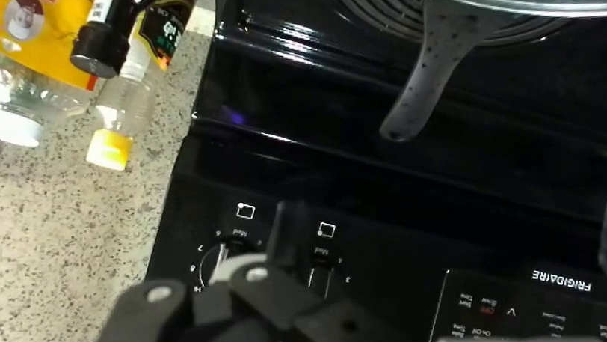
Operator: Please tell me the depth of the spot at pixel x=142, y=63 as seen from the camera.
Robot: 54.3 centimeters
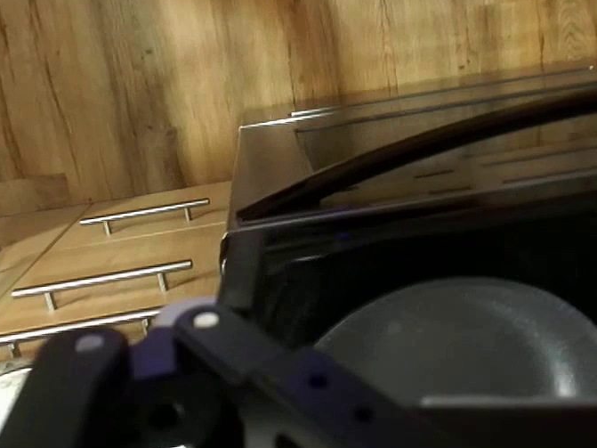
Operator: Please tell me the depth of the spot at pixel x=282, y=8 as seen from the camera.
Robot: 128.2 centimeters
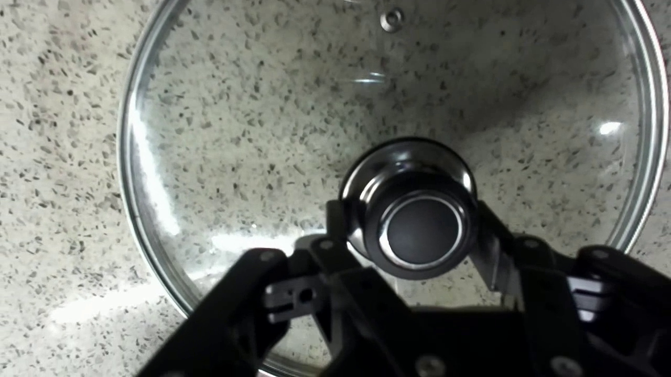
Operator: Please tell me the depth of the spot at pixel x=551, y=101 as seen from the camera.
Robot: 18.9 centimeters
